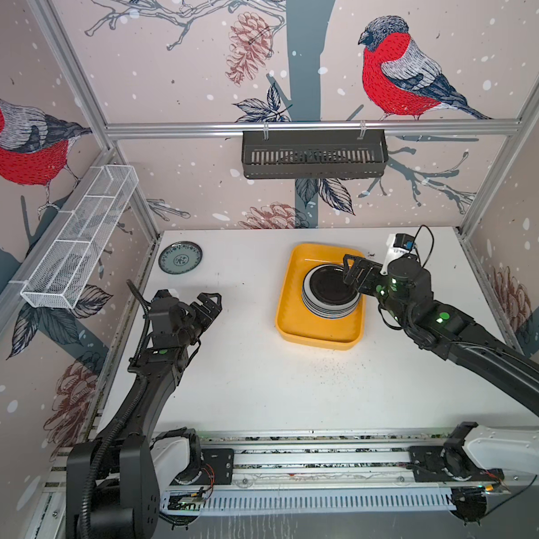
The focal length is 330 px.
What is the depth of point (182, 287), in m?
1.103
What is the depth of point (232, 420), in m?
0.828
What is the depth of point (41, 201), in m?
0.753
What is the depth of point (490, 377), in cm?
49.1
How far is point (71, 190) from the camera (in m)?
0.836
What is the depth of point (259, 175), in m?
0.927
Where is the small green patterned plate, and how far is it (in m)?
(181, 257), 1.150 m
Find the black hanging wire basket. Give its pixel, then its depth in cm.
(266, 154), 95.3 cm
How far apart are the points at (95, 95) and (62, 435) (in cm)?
86.9
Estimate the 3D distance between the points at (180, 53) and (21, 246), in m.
0.586
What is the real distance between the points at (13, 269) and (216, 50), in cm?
68.0
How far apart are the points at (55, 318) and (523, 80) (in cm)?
132.8
